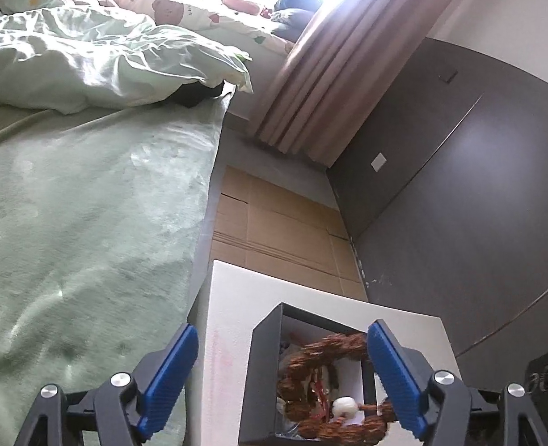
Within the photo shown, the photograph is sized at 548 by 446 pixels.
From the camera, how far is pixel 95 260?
0.226 metres

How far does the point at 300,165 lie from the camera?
1.747m

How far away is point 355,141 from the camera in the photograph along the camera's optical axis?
5.339 feet

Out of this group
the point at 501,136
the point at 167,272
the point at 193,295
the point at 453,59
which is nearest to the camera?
the point at 167,272

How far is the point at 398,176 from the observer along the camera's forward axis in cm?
118.8

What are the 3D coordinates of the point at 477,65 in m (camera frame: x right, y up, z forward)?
(0.906, 0.755, 0.842)

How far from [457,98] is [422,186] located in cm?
46.8

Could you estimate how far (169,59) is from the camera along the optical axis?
0.514m

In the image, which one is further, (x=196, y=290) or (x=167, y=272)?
(x=196, y=290)

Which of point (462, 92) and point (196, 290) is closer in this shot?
point (196, 290)

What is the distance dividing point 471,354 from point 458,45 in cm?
142.7

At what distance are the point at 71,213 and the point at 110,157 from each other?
12.3 centimetres

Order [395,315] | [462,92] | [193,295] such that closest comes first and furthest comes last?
[193,295]
[395,315]
[462,92]

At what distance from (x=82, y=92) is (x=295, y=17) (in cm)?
138.0

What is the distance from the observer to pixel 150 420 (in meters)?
0.059

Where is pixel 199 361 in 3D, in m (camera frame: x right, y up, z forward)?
(-0.068, -0.122, 0.217)

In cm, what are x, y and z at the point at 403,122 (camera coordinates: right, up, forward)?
(66.4, 53.9, 125.4)

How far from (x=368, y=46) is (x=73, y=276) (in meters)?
1.574

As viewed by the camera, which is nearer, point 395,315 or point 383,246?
point 395,315

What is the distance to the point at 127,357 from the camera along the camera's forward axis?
183mm

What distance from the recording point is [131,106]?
0.441 metres

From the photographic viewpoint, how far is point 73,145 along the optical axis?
0.312 m

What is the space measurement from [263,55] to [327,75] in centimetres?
38.1
